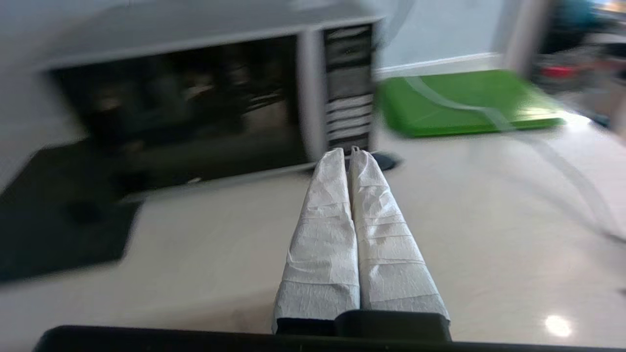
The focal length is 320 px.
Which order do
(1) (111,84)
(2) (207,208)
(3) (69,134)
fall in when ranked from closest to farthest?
(1) (111,84), (2) (207,208), (3) (69,134)

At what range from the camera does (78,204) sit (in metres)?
0.63

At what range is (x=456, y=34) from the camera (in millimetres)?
902

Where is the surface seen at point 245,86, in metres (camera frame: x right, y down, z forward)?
(-0.106, -0.141, 0.490)

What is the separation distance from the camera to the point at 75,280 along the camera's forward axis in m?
0.49

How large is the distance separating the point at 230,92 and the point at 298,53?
0.398ft

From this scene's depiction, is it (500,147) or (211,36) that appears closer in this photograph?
(211,36)

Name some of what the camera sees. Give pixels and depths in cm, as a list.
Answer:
- microwave (195,97): 48.3 cm

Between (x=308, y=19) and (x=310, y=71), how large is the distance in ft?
0.26

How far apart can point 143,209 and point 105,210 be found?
0.259 ft

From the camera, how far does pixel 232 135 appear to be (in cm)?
53.5

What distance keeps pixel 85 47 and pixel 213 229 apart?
33.7 centimetres

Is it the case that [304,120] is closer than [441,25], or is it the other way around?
[304,120]

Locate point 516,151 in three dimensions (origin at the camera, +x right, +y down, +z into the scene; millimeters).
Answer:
(427, -53, 654)

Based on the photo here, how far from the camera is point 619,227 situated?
49.2cm

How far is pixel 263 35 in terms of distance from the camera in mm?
451

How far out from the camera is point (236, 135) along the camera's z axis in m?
0.54

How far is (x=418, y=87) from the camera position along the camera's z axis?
33.53 inches
